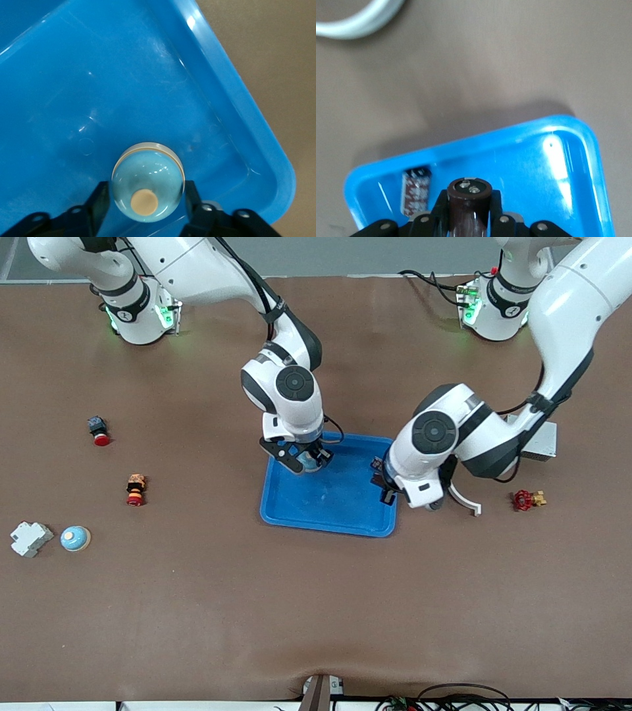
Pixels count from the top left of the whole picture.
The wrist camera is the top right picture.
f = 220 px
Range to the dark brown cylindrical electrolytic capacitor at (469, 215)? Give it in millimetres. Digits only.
138
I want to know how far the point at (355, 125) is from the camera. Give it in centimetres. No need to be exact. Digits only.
25
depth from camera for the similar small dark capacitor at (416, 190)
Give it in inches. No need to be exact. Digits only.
9
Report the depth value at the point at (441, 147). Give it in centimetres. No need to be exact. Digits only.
21
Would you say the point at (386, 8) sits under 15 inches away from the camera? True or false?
True.
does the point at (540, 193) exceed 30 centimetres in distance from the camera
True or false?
False.
